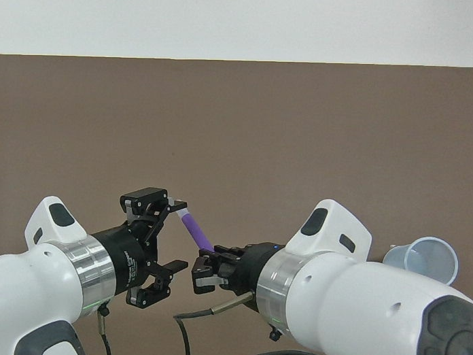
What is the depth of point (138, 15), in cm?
94.6
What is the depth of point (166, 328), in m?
0.856
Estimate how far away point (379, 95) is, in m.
0.930
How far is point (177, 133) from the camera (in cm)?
91.9
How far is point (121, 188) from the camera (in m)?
0.897
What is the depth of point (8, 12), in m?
0.945
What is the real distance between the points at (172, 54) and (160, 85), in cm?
6.8
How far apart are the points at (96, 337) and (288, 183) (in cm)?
46.7
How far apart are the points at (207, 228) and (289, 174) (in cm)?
19.1
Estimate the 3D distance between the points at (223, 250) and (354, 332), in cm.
28.0
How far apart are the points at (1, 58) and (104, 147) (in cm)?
27.4
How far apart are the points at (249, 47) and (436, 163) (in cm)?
43.1
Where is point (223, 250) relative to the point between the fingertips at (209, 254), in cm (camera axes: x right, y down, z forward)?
1.6, -0.5, -2.6
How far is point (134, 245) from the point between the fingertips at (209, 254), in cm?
13.0
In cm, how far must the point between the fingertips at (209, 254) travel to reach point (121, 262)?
15.5
